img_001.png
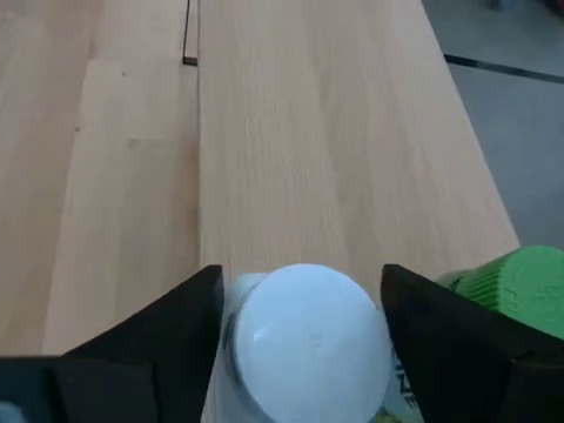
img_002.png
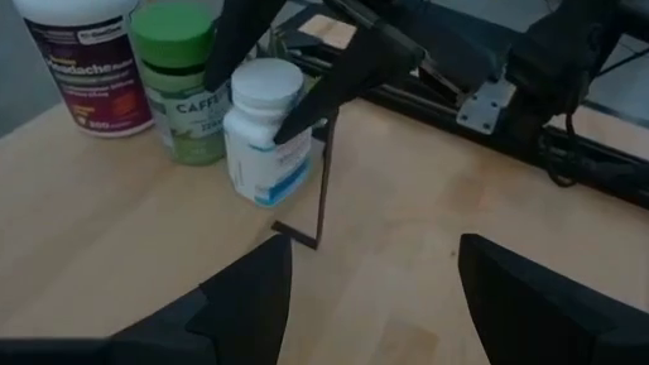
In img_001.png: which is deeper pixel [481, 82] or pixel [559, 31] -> Pixel [559, 31]
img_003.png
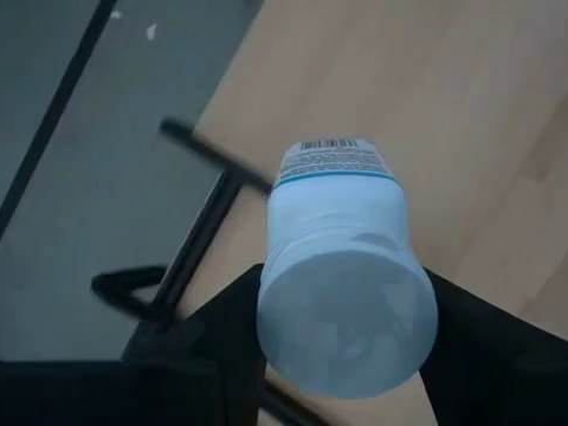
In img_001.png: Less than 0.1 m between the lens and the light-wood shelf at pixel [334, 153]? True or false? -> False
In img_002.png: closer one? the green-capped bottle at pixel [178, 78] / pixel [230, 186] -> The green-capped bottle at pixel [178, 78]
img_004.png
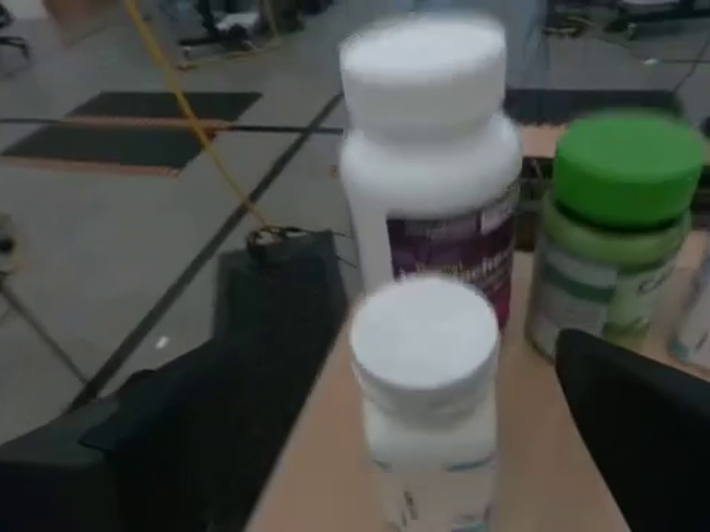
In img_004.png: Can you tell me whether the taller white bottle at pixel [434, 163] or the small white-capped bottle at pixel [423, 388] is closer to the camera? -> The small white-capped bottle
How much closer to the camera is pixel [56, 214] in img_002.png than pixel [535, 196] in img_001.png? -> 1.490 m
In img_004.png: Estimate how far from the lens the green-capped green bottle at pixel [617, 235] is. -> Approximately 0.154 m
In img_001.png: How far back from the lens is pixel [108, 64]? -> Approximately 0.391 m
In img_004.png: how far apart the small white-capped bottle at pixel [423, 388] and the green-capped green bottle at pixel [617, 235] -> Approximately 0.089 m
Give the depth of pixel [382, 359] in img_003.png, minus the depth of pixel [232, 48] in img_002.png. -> -0.146 m
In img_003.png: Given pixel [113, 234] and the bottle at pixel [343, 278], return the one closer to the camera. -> The bottle at pixel [343, 278]
